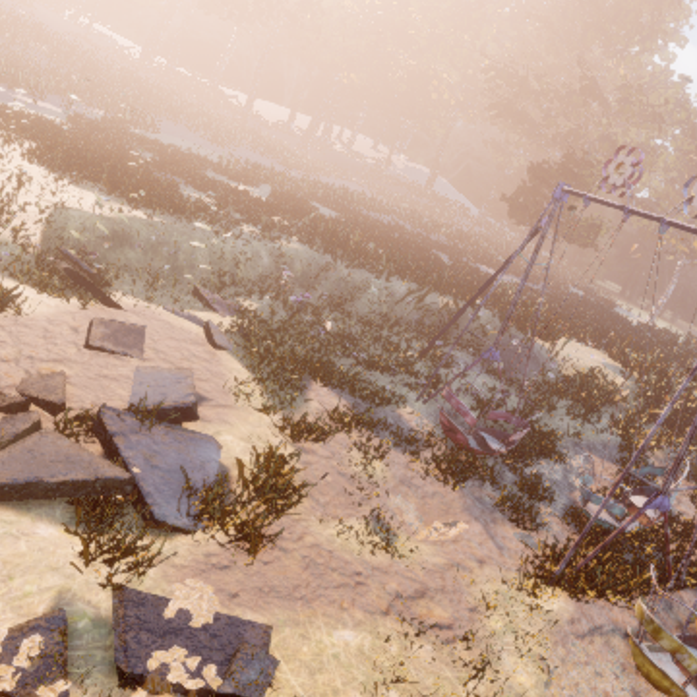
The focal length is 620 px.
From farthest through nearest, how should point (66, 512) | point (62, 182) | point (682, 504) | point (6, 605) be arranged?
point (62, 182)
point (682, 504)
point (66, 512)
point (6, 605)

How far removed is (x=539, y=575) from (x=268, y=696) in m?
4.98

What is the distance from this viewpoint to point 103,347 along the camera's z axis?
12.3m

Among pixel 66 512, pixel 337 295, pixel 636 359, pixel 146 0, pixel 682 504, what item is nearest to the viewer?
pixel 66 512

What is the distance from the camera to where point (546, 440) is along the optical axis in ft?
50.0

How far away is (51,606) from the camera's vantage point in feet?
22.9

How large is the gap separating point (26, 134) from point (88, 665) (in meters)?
21.3

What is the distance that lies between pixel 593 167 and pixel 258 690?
119 ft

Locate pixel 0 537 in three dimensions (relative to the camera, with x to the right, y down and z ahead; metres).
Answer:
(-3.53, 1.87, 7.60)

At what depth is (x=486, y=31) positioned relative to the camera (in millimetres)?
59902

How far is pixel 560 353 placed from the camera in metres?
21.7

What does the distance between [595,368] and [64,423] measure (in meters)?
15.8

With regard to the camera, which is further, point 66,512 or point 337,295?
point 337,295

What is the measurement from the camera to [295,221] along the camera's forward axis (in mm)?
24218

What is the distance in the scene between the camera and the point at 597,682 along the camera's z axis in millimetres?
8506

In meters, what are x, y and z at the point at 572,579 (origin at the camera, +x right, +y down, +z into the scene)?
(3.69, 3.66, 10.20)

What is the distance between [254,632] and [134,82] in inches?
1933

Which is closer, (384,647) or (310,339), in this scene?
(384,647)

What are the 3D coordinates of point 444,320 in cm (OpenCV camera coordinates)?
(365, -115, 2251)

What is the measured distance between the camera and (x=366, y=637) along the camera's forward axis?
308 inches

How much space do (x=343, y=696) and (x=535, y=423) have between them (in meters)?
10.6

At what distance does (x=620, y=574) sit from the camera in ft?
34.5

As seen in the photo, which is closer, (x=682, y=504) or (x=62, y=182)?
(x=682, y=504)
